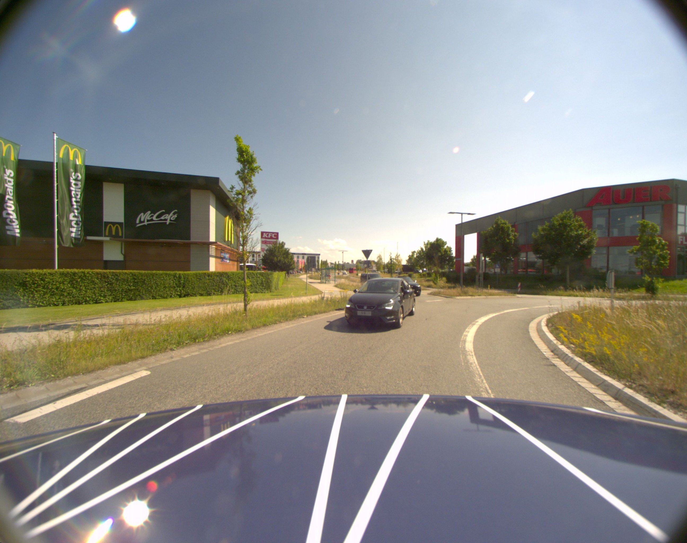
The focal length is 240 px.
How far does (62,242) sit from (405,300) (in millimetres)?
21439

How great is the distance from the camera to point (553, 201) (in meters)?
33.0

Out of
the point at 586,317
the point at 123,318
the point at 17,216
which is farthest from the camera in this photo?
the point at 17,216

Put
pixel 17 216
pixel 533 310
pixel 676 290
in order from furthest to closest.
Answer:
1. pixel 676 290
2. pixel 17 216
3. pixel 533 310

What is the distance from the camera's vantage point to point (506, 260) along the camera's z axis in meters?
34.3

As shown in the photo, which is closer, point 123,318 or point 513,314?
point 123,318

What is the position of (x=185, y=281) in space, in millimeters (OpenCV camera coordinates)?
(-9585, 420, 14500)

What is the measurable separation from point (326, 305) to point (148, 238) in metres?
18.2

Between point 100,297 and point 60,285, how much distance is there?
139cm

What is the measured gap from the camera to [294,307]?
978 cm

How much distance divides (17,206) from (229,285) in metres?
14.2

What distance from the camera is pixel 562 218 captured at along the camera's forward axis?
27003 millimetres

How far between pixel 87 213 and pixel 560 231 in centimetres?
4357

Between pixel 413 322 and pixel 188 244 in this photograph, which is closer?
pixel 413 322

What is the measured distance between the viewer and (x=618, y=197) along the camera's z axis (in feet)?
92.4

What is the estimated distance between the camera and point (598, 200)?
2890 centimetres

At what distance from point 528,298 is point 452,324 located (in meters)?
14.8

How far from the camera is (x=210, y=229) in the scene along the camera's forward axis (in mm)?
21453

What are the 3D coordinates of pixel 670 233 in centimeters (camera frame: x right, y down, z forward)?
(3590, -451, 2661)

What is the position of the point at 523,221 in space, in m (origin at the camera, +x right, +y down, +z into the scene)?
(27.45, -8.12, 36.98)

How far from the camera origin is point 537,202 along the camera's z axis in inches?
1383

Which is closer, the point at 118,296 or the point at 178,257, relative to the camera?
the point at 118,296

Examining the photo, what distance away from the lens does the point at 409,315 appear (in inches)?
328
